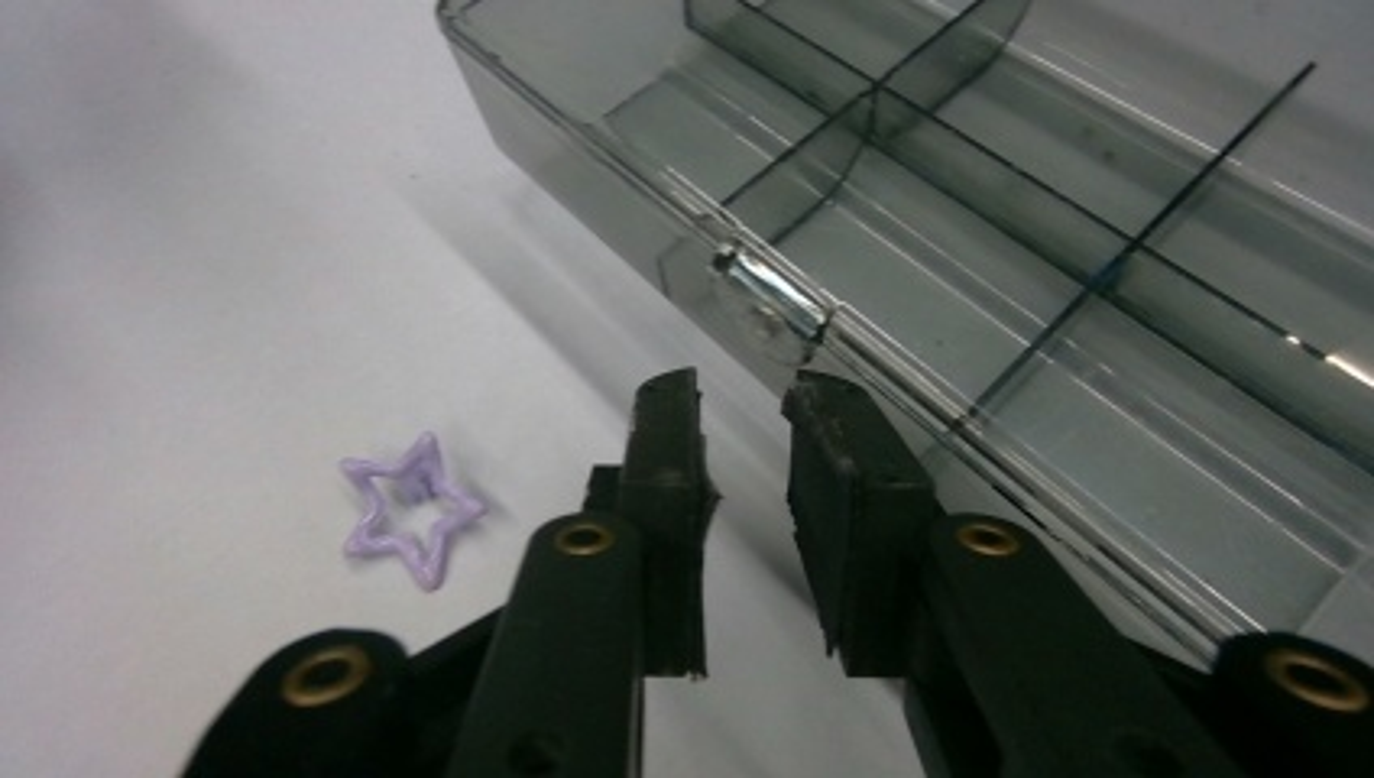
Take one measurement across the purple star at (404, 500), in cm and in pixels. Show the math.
Actual span ≈ 2.4 cm
Opposite edges: (369, 556), (437, 449)
Apparent span = √((437 − 369)² + (556 − 449)²) = 127 px
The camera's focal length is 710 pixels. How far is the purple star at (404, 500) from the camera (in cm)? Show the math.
Depth = focal length × actual span / apparent span = 710 × 2.4 / 127 = 13.4 cm
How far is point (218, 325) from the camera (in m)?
0.17
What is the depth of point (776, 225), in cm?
15.8
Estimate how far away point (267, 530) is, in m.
0.14
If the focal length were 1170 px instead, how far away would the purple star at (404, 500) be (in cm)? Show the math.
Depth = focal length × actual span / apparent span = 1170 × 2.4 / 127 = 22.1 cm
